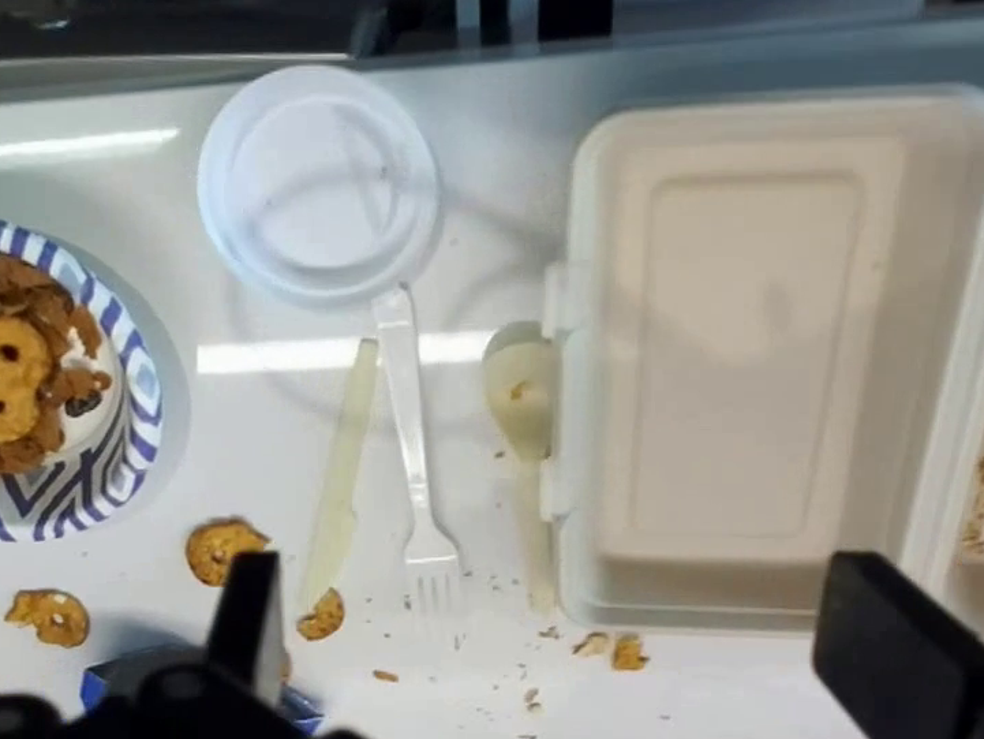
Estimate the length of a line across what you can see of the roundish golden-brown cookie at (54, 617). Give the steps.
Physical size ≈ 4.2 cm
Endpoints: (13, 597), (88, 634)
Apparent size = √((88 - 13)² + (634 - 597)²) = 84 px
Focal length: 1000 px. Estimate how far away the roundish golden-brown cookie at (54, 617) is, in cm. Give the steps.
Depth = focal length × physical size / apparent size = 1000 × 4.2 / 84 = 50.0 cm
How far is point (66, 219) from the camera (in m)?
0.416
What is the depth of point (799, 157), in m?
0.372
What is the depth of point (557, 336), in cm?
39.2
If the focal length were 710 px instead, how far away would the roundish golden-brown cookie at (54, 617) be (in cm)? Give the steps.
Depth = focal length × physical size / apparent size = 710 × 4.2 / 84 = 35.5 cm
